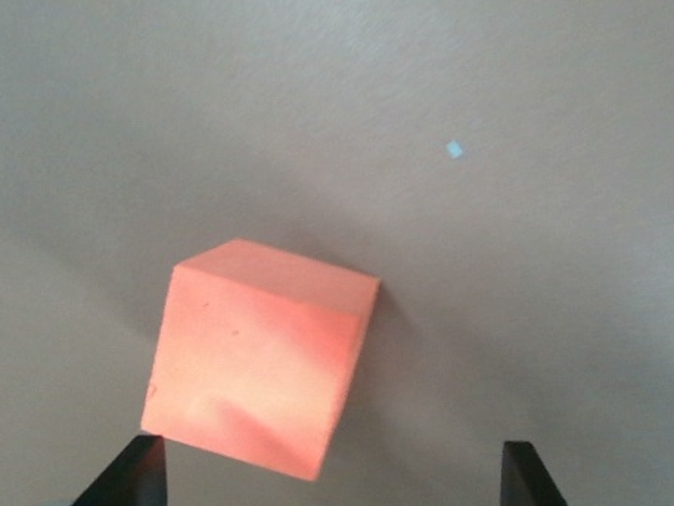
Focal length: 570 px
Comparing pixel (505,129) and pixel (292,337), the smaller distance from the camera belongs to pixel (292,337).
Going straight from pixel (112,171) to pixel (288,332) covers five inches.
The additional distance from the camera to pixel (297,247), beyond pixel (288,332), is two inches.
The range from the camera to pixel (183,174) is nine inches.
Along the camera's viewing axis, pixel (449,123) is nine inches out.
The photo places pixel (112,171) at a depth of ten inches.
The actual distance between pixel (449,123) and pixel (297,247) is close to three inches.
